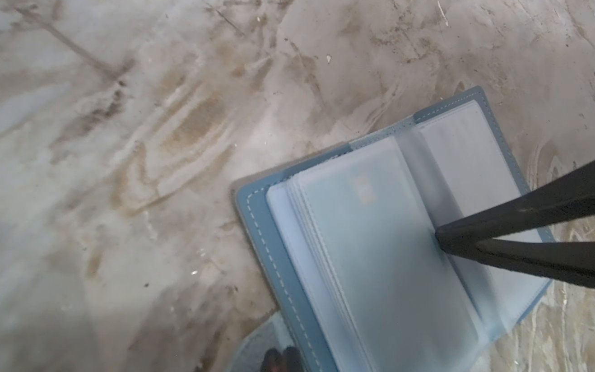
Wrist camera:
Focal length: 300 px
Of the spot at pixel x=255, y=240 and the spot at pixel x=390, y=17, the camera is closer to the spot at pixel x=255, y=240.
Looking through the camera, the spot at pixel x=115, y=275 is about 0.085 m away.
Along the optical axis, the spot at pixel x=419, y=94 is offset behind the spot at pixel x=524, y=255 by 0.048 m.
The spot at pixel x=305, y=74 sits 0.138 m from the camera.
